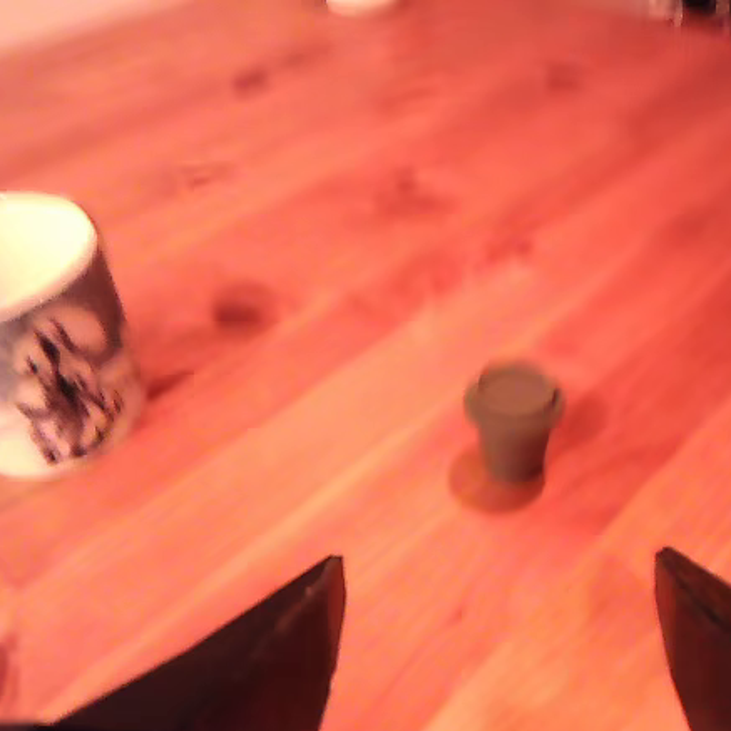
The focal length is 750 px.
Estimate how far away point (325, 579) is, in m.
0.116
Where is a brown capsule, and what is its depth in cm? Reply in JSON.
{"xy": [512, 419], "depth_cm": 25.6}
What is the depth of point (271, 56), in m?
0.593
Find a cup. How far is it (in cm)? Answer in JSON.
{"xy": [19, 335], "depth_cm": 25.0}
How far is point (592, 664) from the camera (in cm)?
23.6
